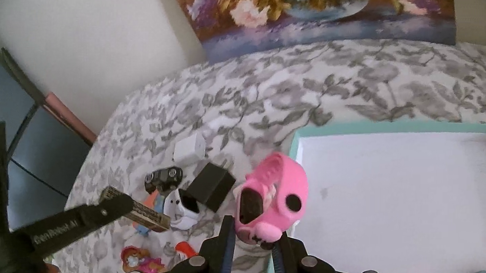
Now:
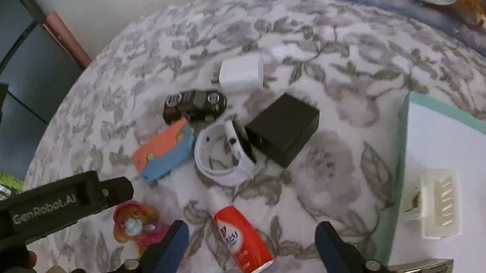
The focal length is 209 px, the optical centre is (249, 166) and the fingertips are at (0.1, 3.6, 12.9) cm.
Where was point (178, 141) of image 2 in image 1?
[154, 205]
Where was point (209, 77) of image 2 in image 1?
[171, 156]
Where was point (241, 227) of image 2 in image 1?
[188, 253]
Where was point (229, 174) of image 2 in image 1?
[180, 222]
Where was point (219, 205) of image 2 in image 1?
[178, 242]
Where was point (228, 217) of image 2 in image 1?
[181, 248]
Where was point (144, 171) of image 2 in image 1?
[139, 227]
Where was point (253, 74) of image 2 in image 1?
[192, 150]
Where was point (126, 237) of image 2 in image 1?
[130, 268]
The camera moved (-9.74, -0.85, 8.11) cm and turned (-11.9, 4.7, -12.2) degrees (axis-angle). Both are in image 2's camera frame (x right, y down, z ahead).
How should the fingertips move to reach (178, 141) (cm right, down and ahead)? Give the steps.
Match in image 1: (154, 205)
Lens distortion: too large to triangulate
Estimated depth ≈ 18.9 cm
Right of the camera ≈ -6.8 cm
Down from the camera ≈ -2.3 cm
Offset = (right, down, depth) - fingertips = (-6.8, -2.3, 18.9) - (0.1, 3.6, 12.9) = (-6.9, -5.9, 6.0) cm
Between the fingers? no
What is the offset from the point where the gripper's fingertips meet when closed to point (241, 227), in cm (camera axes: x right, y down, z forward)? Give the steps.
Match in image 1: (188, 253)
Lens distortion: too large to triangulate
Estimated depth ≈ 14.1 cm
Right of the camera ≈ -0.5 cm
Down from the camera ≈ 4.3 cm
Offset = (right, down, depth) - fingertips = (-0.5, 4.3, 14.1) - (0.1, 3.6, 12.9) = (-0.6, 0.7, 1.2) cm
Between the fingers? maybe
